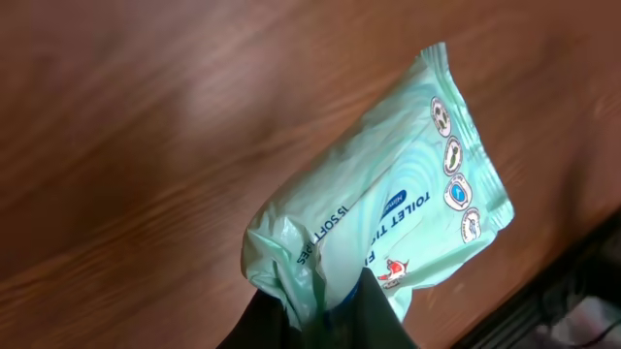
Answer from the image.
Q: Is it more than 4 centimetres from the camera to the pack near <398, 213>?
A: yep
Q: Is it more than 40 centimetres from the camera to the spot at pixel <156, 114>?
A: nope
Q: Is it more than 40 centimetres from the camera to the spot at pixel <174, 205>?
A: nope
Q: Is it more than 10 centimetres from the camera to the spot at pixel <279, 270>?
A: nope
